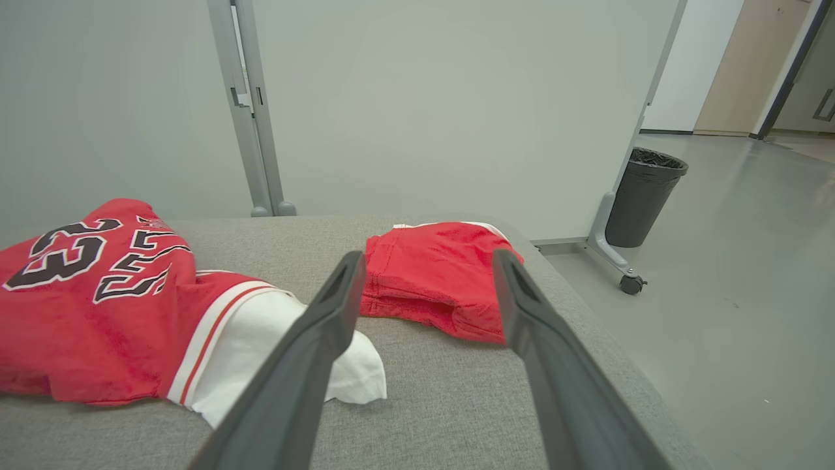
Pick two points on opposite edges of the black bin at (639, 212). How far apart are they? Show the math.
Actual span ≈ 33.9 cm
Opposite edges: (626, 246), (662, 153)
Span in pixels = √((662 - 626)² + (246 - 153)²) = 100 px
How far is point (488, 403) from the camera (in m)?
0.23
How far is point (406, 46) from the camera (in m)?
0.65
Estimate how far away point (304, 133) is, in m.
0.70
